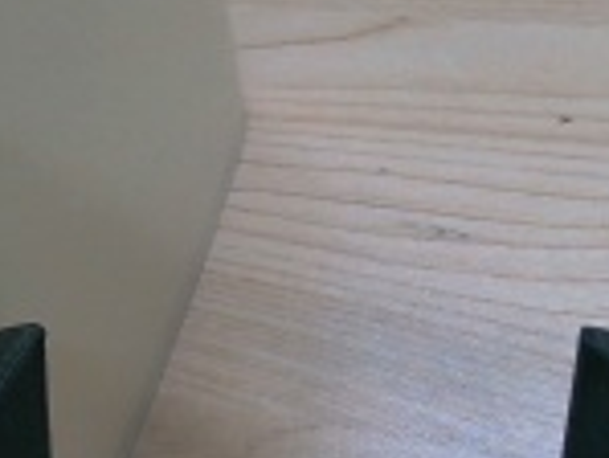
**Need depth of pixel (439,243) from the camera. Report lengths in inches. Number only.**
6.3

**Give me the direct distance from pixel (590,218) to pixel (439,243). Report lengths in inches. Number only.**
1.0

**How far away from the viewer does pixel (590,218) sit (inches)? Number only.**
6.3

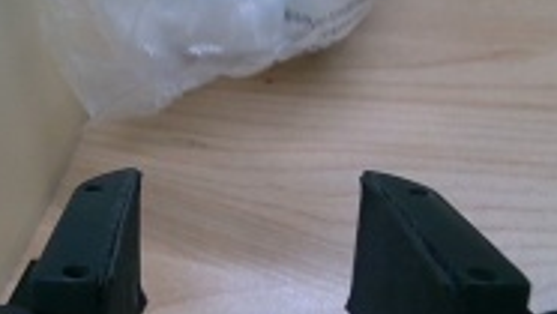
**Need depth of pixel (214,258) from the camera. Report lengths in inches. Number only.**
7.3

**Give me the direct distance from pixel (336,67) to pixel (372,76). Report lengths in inches. Number only.**
0.5

**How far away from the viewer does pixel (274,73) sit (inches)? Number only.**
8.9

